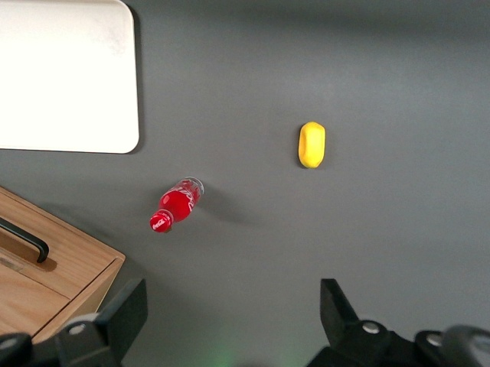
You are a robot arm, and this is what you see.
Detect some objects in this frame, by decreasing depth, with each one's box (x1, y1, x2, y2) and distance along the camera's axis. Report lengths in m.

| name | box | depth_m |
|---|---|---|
| white tray | [0, 0, 139, 153] | 0.539 |
| yellow plastic object | [299, 122, 326, 168] | 0.512 |
| red soda bottle | [149, 177, 204, 232] | 0.459 |
| wooden drawer cabinet | [0, 188, 125, 342] | 0.427 |

